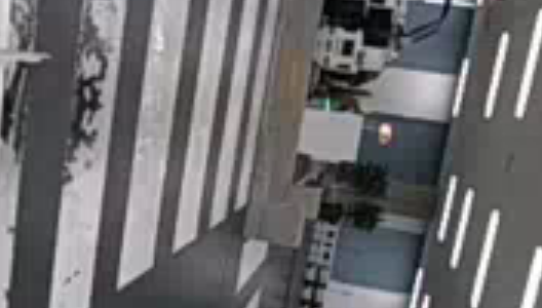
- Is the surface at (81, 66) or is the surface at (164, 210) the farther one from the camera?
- The surface at (164, 210).
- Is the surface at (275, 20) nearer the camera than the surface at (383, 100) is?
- Yes
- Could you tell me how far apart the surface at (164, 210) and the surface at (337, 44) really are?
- approx 5.76 m
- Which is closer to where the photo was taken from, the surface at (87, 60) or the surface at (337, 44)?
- Pretty sure it's the surface at (87, 60).
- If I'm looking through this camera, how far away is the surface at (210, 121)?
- Estimated at 4.52 m.
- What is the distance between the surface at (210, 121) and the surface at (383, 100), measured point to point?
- It's about 9.07 m.
